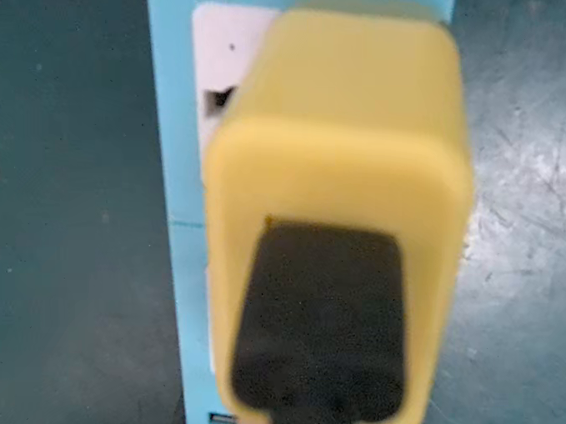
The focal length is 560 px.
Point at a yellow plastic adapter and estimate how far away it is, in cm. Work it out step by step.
Location: (340, 145)
Opposite edges: (205, 184), (463, 241)
Apparent size = sqrt((463 - 205)^2 + (241 - 184)^2) = 264 px
Actual size: about 2.9 cm
Distance = focal length * actual size / apparent size = 560 * 2.9 / 264 = 6.2 cm
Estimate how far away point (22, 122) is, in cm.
14.8
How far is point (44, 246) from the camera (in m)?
0.167
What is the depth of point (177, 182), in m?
0.102
